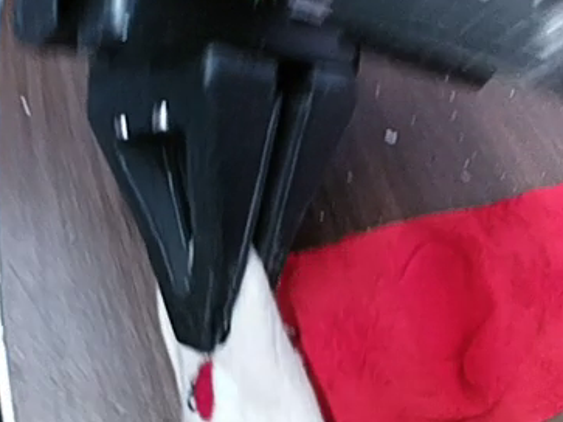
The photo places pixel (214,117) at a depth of 4 in.
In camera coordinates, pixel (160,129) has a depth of 5 in.
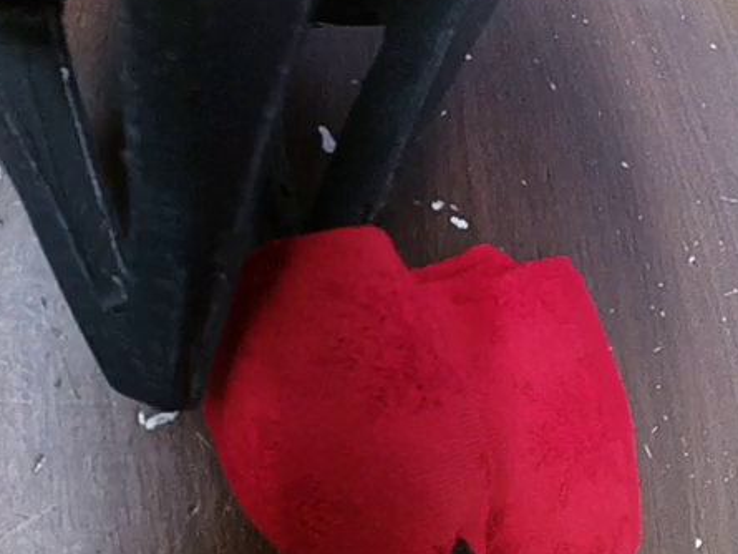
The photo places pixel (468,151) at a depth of 6 in.
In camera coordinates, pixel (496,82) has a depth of 6 in.
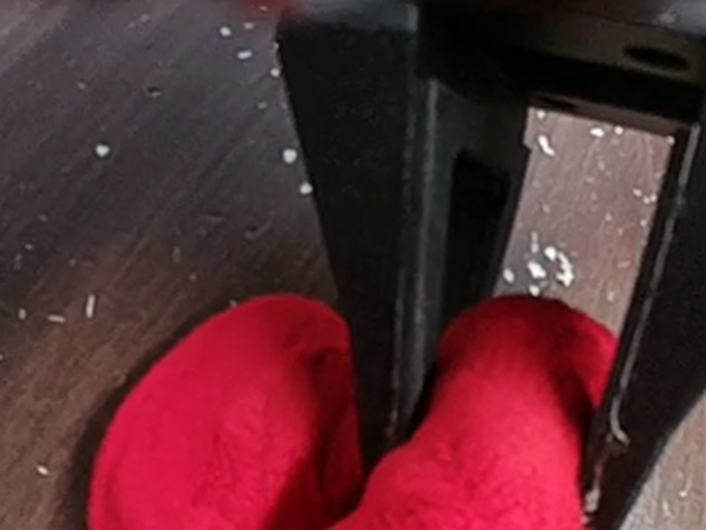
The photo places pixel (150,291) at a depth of 5 in.
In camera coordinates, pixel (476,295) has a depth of 5 in.
